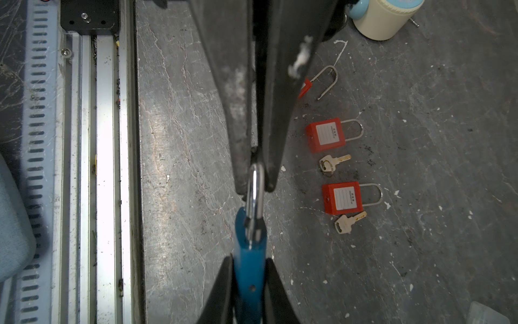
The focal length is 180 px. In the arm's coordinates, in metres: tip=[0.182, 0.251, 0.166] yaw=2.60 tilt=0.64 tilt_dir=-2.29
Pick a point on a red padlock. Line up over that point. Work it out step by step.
Red padlock: at (325, 135)
Where the gripper would land: (230, 221)
Error right in the image ~ 0.130 m
Error up in the image ~ 0.110 m
Image right, in the arm's axes = (cos(yaw), sin(yaw)) = (cos(2.60), sin(2.60)) = (-0.857, 0.516)
Image up, in the arm's axes = (-sin(yaw), cos(yaw)) = (-0.516, -0.857)
Move = error right * image right + error up * image up = 0.130 * (-0.857, 0.516) + 0.110 * (-0.516, -0.857) = (-0.168, -0.027) m
New position = tip + move = (0.182, 0.251) + (-0.168, -0.027) = (0.014, 0.224) m
Length of the move = sqrt((-0.168)**2 + (-0.027)**2) = 0.170 m
Lined up already (within 0.02 m)? 0.170 >= 0.02, so no
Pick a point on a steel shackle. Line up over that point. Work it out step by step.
Steel shackle: at (255, 182)
Where the gripper would land: (230, 221)
Error right in the image ~ 0.000 m
Error up in the image ~ 0.039 m
Image right, in the arm's axes = (cos(yaw), sin(yaw)) = (cos(2.60), sin(2.60)) = (-0.857, 0.516)
Image up, in the arm's axes = (-sin(yaw), cos(yaw)) = (-0.516, -0.857)
Move = error right * image right + error up * image up = 0.000 * (-0.857, 0.516) + 0.039 * (-0.516, -0.857) = (-0.020, -0.033) m
New position = tip + move = (0.182, 0.251) + (-0.020, -0.033) = (0.162, 0.218) m
Length of the move = sqrt((-0.020)**2 + (-0.033)**2) = 0.039 m
Lined up already (within 0.02 m)? 0.039 >= 0.02, so no
